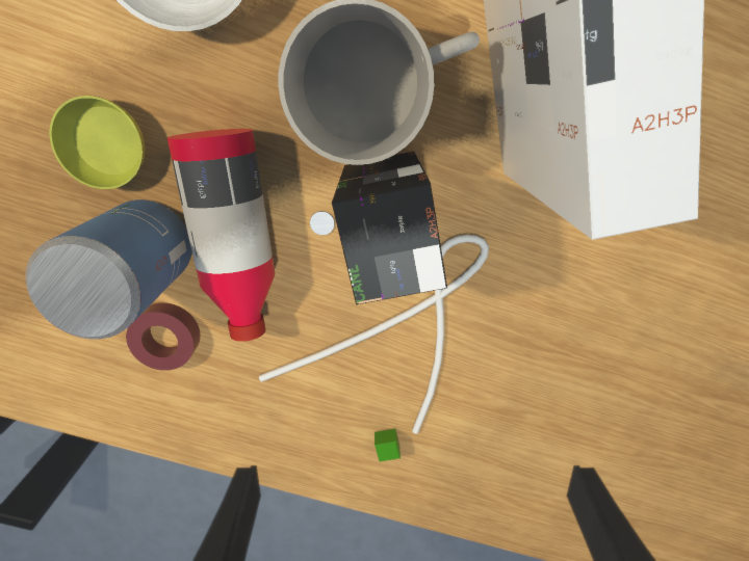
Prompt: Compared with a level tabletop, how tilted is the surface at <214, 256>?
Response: around 9°

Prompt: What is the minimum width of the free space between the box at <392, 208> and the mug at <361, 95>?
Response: around 1.1 centimeters

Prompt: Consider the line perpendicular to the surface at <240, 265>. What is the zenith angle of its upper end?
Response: around 25°

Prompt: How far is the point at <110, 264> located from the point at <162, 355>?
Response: around 15.7 centimeters

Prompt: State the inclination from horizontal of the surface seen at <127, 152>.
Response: around 0°

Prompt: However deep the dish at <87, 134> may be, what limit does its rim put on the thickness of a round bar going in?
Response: around 6.5 centimeters

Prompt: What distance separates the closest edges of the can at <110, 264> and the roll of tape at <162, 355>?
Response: around 2.1 centimeters

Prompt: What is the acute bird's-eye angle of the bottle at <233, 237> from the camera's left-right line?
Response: around 86°

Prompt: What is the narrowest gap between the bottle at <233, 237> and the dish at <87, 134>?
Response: around 2.6 centimeters

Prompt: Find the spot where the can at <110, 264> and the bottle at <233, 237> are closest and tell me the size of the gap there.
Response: around 1.1 centimeters

